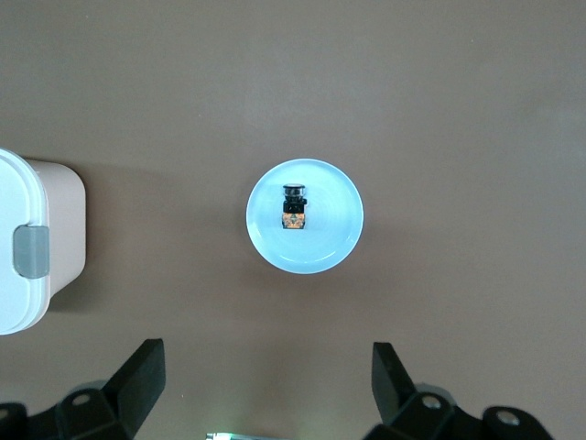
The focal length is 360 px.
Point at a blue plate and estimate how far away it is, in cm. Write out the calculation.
Position in the image: (312, 249)
Edges: (264, 175), (345, 257)
Size in the image = √((345 - 264)² + (257 - 175)²) = 115 px
True size ≈ 18.5 cm
Distance from the camera = focal length · true size / size in the image = 360 · 18.5 / 115 = 57.9 cm
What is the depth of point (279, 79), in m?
0.535
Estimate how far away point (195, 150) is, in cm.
55.6
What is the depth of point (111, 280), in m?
0.599
